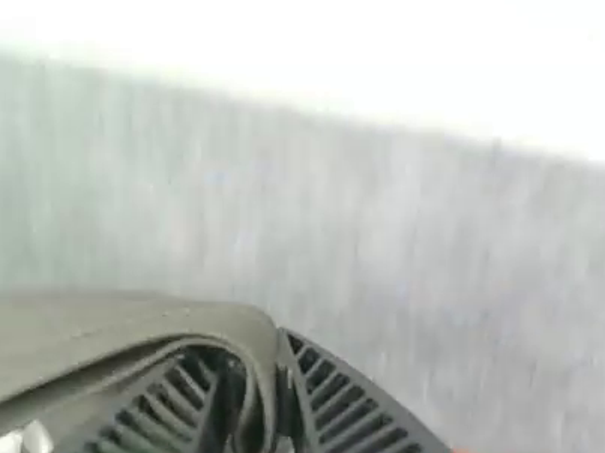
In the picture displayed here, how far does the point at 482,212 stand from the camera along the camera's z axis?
16.76 inches

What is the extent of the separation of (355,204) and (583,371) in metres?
0.164

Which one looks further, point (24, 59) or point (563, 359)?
point (24, 59)

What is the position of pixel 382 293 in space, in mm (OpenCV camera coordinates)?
(46, 39, 392)

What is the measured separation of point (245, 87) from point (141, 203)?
0.104m

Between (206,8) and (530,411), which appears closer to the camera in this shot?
(530,411)

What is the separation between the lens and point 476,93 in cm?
43.7

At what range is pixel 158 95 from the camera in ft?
1.430

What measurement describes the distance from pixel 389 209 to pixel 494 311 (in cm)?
8.8

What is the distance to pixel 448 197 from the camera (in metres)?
0.428

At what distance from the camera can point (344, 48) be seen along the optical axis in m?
0.426

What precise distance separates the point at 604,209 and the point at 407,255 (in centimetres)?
14.0

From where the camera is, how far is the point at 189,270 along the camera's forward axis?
0.384 m

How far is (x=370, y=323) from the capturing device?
0.383 metres

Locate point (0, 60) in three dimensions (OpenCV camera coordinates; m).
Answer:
(-0.189, -0.104, 0.432)

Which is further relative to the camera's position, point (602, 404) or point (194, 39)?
point (194, 39)

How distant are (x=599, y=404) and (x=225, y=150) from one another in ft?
0.867

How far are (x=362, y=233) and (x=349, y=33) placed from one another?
12.7cm

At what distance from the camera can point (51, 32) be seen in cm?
41.7

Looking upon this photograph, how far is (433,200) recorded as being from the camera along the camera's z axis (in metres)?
0.425

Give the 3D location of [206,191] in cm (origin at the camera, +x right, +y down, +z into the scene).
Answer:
(-5.8, -2.1, 40.9)
